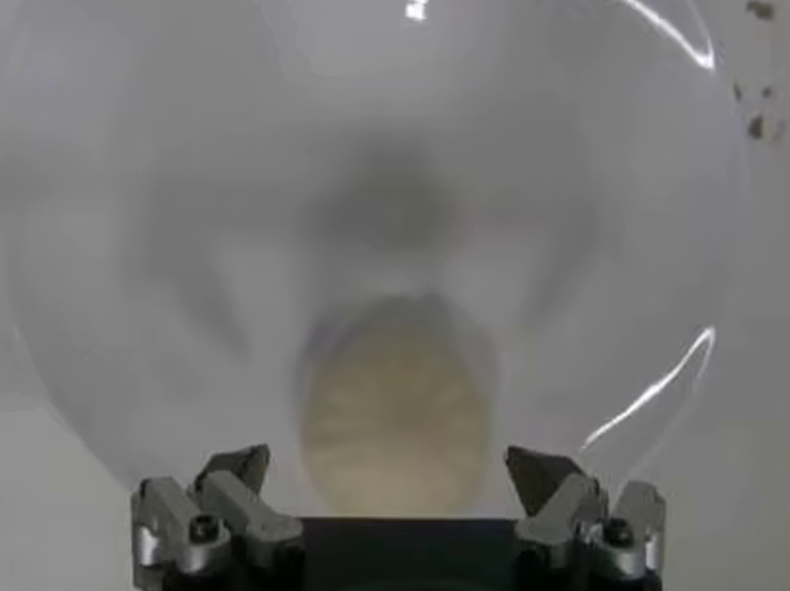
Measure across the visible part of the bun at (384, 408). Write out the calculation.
Physical size ≈ 8.6 cm
Edges: (302, 408), (489, 408)
Apparent size = 489 - 302 = 187 px
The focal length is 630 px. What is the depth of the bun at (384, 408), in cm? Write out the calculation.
Distance = focal length · physical size / apparent size = 630 · 8.6 / 187 = 29.0 cm
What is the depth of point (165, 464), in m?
0.27
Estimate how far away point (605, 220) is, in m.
0.29
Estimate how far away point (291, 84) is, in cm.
27.0
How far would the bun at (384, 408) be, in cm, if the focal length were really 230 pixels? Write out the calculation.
Distance = focal length · physical size / apparent size = 230 · 8.6 / 187 = 10.6 cm
